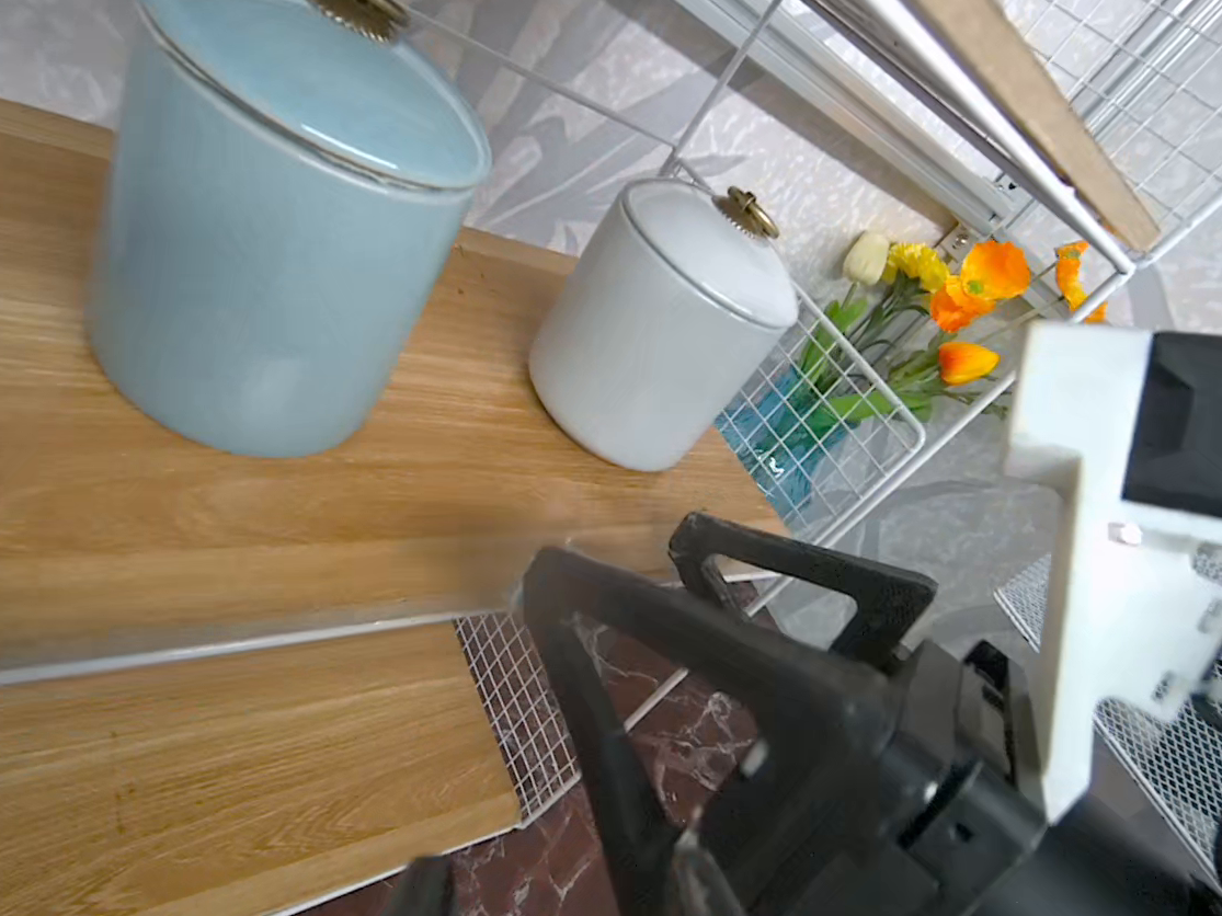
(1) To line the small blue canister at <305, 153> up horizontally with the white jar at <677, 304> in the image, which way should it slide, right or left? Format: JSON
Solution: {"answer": "right"}
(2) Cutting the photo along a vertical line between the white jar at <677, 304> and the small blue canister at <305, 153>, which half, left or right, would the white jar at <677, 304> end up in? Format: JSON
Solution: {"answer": "right"}
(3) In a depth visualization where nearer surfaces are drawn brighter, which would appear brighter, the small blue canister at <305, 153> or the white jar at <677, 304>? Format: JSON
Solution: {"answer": "the small blue canister"}
